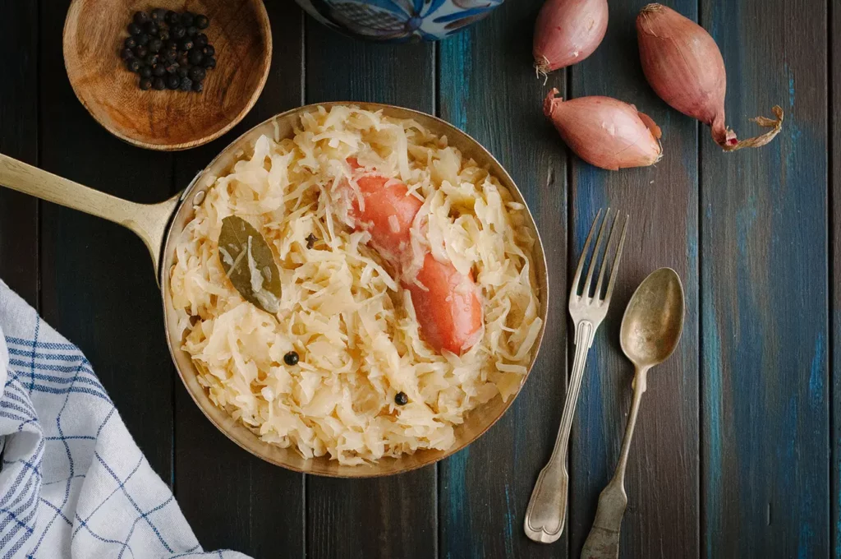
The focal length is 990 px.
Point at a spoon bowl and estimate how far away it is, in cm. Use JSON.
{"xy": [654, 319], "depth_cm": 56.7}
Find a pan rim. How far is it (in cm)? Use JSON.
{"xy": [310, 461], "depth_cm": 54.0}
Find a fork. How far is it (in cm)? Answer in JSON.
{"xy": [586, 326], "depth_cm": 56.3}
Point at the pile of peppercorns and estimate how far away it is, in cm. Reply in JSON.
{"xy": [169, 49], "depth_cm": 55.0}
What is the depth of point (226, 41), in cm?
55.6
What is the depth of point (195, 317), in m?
0.540
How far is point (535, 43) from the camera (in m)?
0.556
